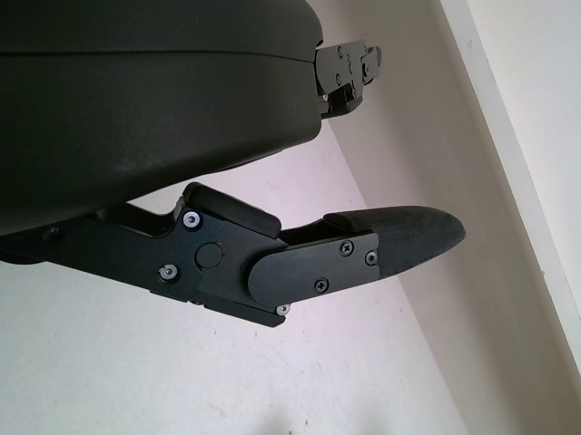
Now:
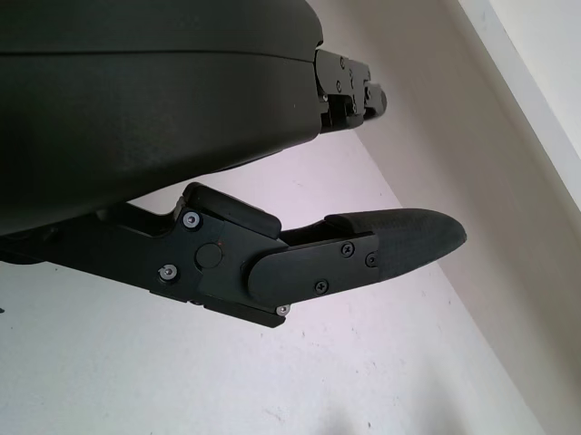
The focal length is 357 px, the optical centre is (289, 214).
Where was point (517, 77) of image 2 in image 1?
[492, 105]
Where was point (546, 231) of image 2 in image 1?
[498, 253]
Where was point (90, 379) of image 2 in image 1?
[44, 367]
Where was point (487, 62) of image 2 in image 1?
[467, 86]
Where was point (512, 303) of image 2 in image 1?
[459, 315]
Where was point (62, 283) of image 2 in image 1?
[25, 273]
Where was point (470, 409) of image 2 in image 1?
[404, 411]
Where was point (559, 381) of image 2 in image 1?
[490, 390]
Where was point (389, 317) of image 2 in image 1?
[341, 322]
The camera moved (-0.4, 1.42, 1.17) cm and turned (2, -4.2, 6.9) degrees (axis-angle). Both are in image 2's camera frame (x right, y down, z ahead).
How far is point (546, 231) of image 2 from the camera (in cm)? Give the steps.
In image 1: (498, 253)
Lens distortion: small
Without the rotation = (498, 253) rotated by (-2, 4.2, -6.9) degrees = (540, 239)
Disparity in y = 239 - 231 = 8 px, too small to triangulate
Estimated depth ~ 59.3 cm
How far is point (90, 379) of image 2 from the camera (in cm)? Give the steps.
In image 1: (44, 367)
Lens distortion: small
Without the rotation = (44, 367) rotated by (-2, 4.2, -6.9) degrees = (97, 401)
Disparity in y = 401 - 379 = 22 px
Pixels from centre = 401 - 214 = 187 px
Depth = (focal length * move down - pixels from centre * move ahead) / disparity = (357 * 1.42 - 187 * 1.17) / 22 = (506.94 - 218.79) / 22 = 288.15 / 22 = 13.1 cm
